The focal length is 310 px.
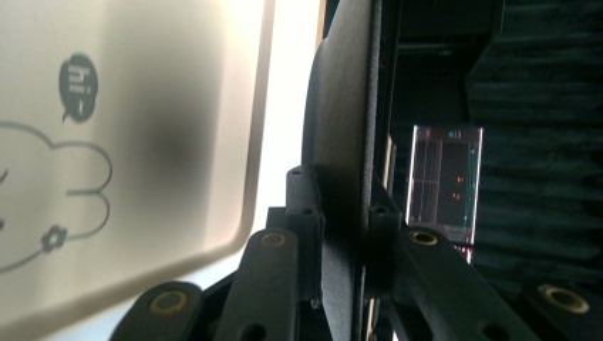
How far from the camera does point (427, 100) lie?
1.75m

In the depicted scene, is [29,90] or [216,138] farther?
[216,138]

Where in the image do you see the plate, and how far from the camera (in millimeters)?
[344,142], 84 millimeters

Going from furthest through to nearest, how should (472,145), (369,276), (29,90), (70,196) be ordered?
(472,145)
(70,196)
(29,90)
(369,276)

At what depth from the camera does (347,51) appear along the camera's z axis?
86 millimetres

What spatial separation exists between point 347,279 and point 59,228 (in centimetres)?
14.2

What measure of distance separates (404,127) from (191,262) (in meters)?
1.62

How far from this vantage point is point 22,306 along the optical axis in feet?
0.44

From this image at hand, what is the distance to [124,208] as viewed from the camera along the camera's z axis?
0.18 meters

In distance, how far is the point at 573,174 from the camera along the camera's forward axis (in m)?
1.80

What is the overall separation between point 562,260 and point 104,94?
239.4 centimetres

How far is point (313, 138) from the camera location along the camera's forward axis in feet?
0.53

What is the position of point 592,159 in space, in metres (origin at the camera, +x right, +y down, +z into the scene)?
(1.684, -0.061, 1.776)

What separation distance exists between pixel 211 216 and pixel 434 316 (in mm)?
232

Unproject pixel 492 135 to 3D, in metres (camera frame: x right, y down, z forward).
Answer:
(1.189, -0.215, 1.906)

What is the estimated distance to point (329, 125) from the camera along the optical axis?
108mm

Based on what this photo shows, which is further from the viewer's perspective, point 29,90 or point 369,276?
point 29,90

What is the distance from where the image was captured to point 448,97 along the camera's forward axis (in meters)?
1.74
